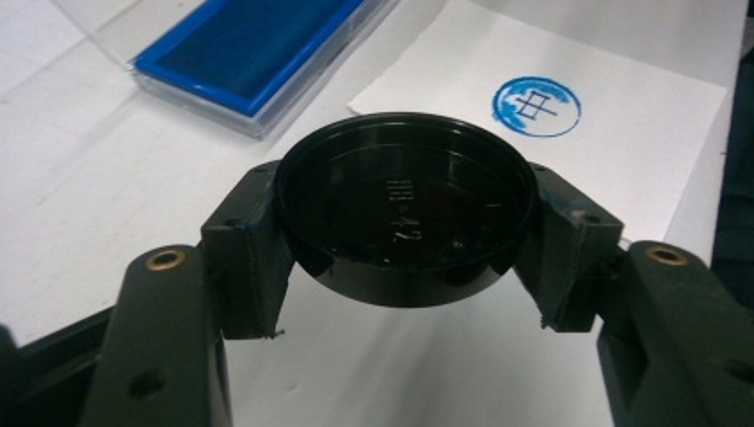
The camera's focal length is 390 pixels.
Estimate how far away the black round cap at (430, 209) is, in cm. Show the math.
Physical span ≈ 5.4 cm
Endpoints: (276, 209), (536, 209)
Span in pixels = 536 - 276 = 260 px
Distance from the camera = focal length × physical span / span in pixels = 390 × 5.4 / 260 = 8.1 cm
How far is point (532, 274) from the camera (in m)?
0.085
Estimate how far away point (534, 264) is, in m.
0.084
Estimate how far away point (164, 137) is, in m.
0.192
